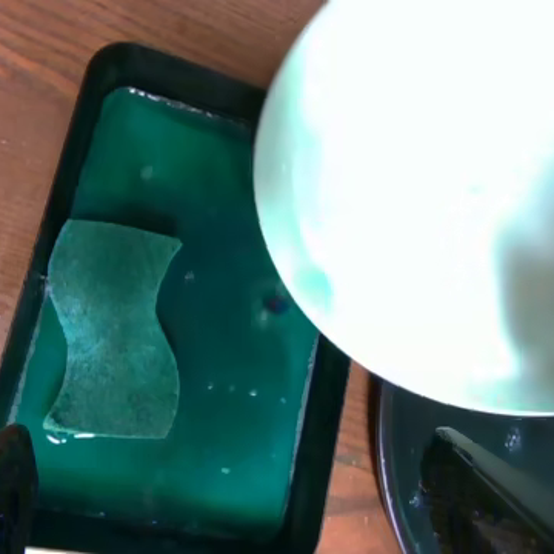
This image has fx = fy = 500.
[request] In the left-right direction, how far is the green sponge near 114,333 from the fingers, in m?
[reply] left: 0.07
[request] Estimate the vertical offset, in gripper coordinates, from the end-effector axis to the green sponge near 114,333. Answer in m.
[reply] down: 0.08
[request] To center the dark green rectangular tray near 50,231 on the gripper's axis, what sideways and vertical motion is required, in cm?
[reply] left: 10, down: 3
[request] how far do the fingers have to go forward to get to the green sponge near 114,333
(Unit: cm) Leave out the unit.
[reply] 18
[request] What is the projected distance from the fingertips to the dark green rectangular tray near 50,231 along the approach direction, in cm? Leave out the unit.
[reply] 20
